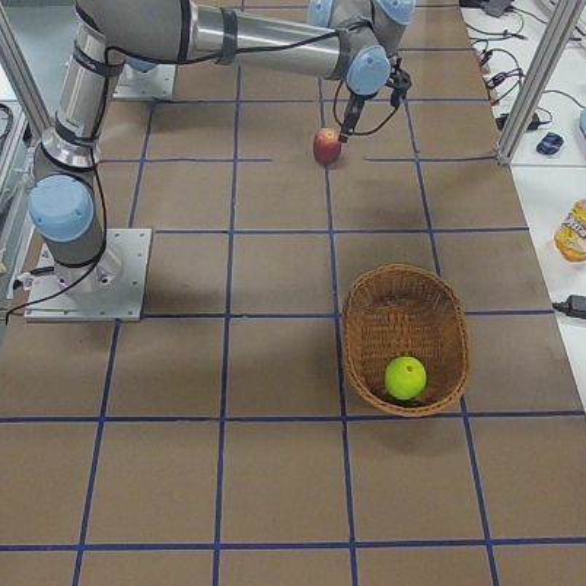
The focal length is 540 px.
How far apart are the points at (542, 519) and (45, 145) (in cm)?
117.7
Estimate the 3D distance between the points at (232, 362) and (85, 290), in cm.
36.6
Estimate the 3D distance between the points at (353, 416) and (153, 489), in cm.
40.5
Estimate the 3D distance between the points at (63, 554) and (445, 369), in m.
0.79
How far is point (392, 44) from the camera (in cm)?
103.8
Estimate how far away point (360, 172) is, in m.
1.41
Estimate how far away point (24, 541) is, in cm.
95.2
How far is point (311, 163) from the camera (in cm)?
141.3
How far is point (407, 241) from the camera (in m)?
1.28
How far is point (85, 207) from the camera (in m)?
1.03
